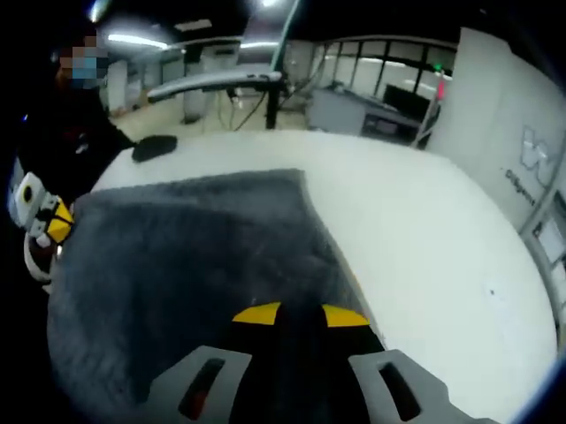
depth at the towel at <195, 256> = 13 cm
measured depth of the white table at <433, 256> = 18 cm
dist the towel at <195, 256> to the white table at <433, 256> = 26 cm
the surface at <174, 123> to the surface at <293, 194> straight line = 341 cm
